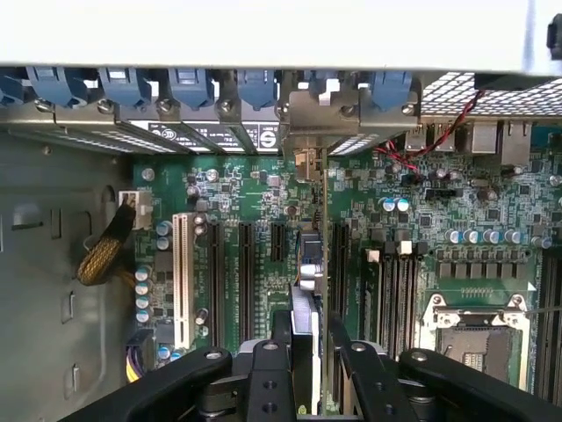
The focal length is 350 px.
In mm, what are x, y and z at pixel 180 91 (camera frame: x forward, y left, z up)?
(104, 30, 37)

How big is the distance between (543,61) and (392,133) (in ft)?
0.185

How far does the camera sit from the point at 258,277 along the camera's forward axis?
0.231m

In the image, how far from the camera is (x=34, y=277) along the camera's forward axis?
146mm

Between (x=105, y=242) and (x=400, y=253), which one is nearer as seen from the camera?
(x=105, y=242)

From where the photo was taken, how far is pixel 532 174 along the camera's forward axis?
0.747ft

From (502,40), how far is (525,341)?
236mm

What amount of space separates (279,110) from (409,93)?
4.3 cm

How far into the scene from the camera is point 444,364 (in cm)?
9.6

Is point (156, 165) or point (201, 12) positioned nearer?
point (201, 12)

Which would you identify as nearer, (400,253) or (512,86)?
(512,86)

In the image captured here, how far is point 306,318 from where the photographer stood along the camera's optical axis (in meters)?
0.133

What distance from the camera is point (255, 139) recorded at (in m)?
0.164

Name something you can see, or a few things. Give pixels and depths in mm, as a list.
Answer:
- CPU socket (474,334): 233 mm
- gpu (309,265): 148 mm
- green motherboard (255,194): 227 mm

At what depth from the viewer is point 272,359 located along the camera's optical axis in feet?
0.323

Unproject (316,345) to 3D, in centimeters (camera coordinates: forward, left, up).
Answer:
(12.5, -1.3, -4.7)

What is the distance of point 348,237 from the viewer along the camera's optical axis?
22.3 centimetres

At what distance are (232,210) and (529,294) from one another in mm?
209
